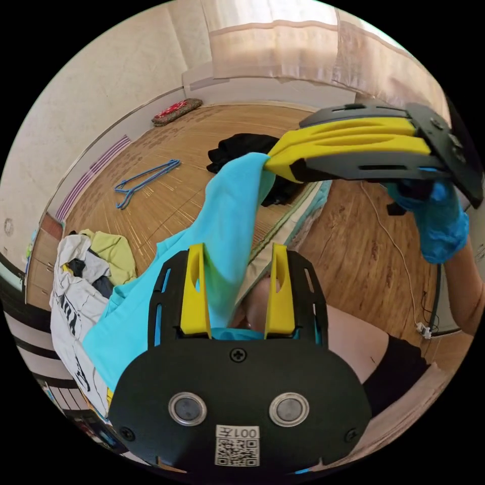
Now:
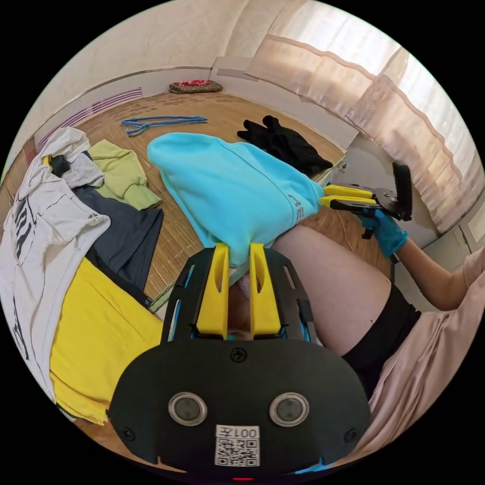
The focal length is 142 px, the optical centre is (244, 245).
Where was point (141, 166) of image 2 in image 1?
[131, 251]
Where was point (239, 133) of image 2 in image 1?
[208, 168]
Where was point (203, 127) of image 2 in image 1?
[179, 172]
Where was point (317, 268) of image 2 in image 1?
hidden
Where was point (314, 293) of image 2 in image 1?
hidden
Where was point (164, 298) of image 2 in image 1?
hidden
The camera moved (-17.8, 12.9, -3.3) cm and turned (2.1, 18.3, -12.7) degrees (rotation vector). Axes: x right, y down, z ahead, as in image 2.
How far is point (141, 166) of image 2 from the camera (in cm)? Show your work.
Match in image 1: (131, 251)
Lens distortion: too large to triangulate
Estimated depth ~ 25.3 cm
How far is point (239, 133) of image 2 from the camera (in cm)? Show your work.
Match in image 1: (208, 168)
Lens distortion: too large to triangulate
Estimated depth ~ 43.0 cm
